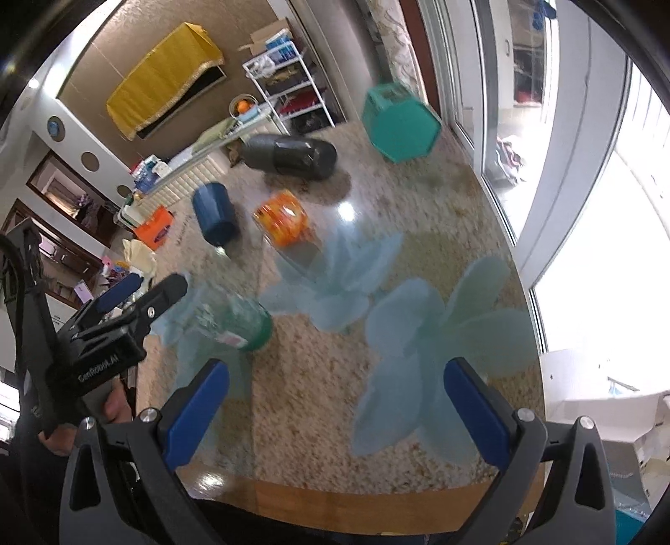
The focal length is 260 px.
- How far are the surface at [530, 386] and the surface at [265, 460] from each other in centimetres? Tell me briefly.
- My estimate is 29.8 centimeters.
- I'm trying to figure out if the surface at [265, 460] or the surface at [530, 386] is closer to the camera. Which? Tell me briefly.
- The surface at [530, 386] is closest.
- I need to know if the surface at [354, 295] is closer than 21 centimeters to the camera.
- no
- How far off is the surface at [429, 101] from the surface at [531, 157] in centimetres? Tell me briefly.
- Estimated: 68.9 centimeters.
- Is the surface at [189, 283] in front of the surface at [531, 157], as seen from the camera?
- yes
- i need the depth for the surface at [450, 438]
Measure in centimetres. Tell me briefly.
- I'd say 19.4 centimeters.
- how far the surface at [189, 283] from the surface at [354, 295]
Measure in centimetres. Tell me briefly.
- My estimate is 31.4 centimeters.
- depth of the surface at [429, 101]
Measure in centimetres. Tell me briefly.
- It's roughly 117.4 centimeters from the lens.
